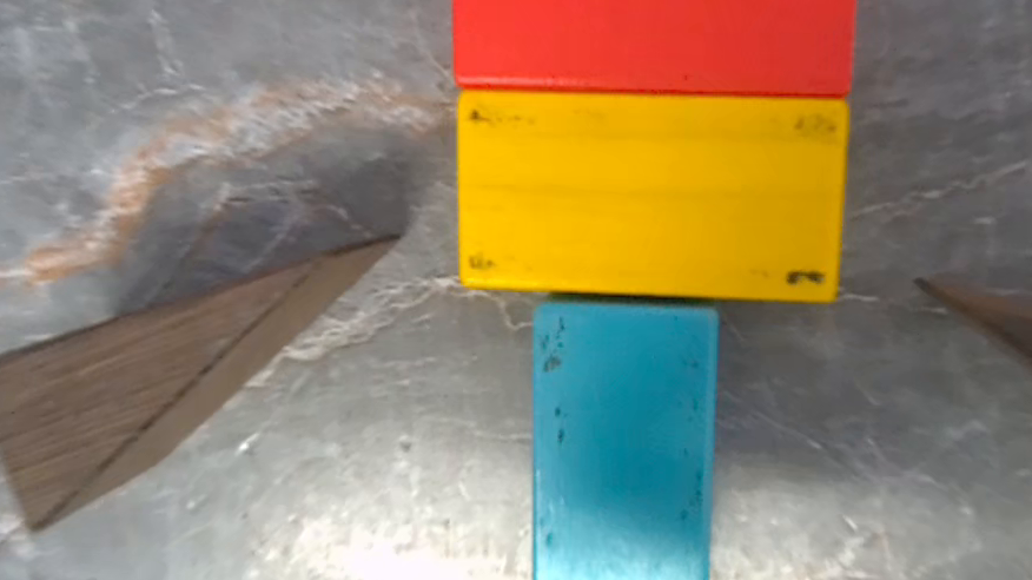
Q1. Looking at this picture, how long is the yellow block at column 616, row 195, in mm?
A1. approx. 59mm

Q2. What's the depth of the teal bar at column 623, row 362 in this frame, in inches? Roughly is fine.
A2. approx. 5in

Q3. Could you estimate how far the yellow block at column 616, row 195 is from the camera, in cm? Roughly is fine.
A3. approx. 12cm

